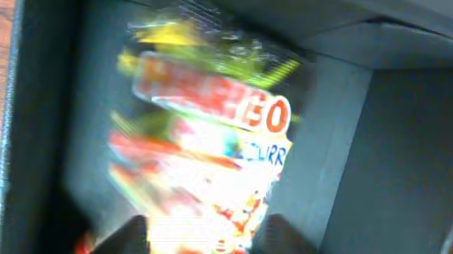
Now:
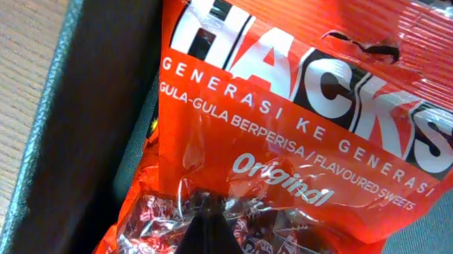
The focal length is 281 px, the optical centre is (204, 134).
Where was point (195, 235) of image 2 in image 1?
on the gripper
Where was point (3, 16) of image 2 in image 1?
out of view
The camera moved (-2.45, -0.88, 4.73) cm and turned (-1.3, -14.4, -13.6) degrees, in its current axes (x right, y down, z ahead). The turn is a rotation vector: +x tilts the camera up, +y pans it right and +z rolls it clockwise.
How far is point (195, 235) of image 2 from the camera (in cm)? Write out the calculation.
Match in image 1: it moves with the camera, so can't triangulate
Depth: about 7.8 cm
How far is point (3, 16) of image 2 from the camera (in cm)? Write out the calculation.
Match in image 1: out of view, so can't triangulate
Depth: about 11.9 cm
